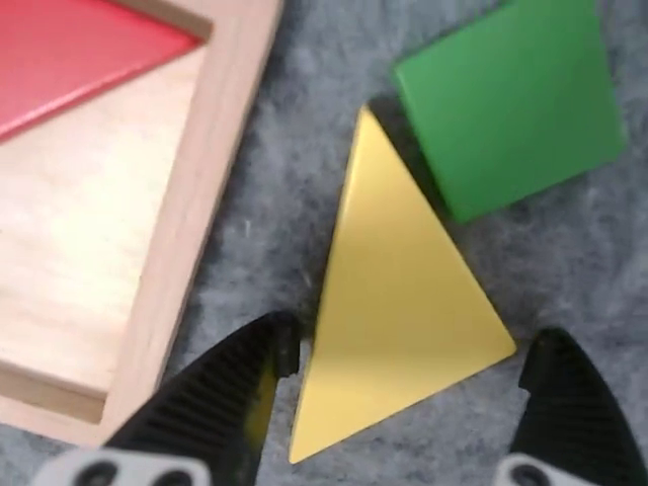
Input: From where this photo was taken, how far away is the wooden tray at (219, 192)?
A. 10.5 centimetres B. 4.9 centimetres
Output: A.
Input: Identify whichever of pixel (286, 386) and pixel (508, 71) lies farther from the camera.
A. pixel (286, 386) B. pixel (508, 71)
Output: A.
Input: Of the two, pixel (261, 334) and pixel (232, 442), which one is farther back?
A. pixel (232, 442) B. pixel (261, 334)
Output: B.
Input: From where this photo was taken, how far away is pixel (490, 405)?
A. 13.1 centimetres B. 8.8 centimetres
Output: A.
Input: What distance is pixel (229, 468) from the camera at?
A. 16.6 centimetres B. 7.8 centimetres
Output: B.
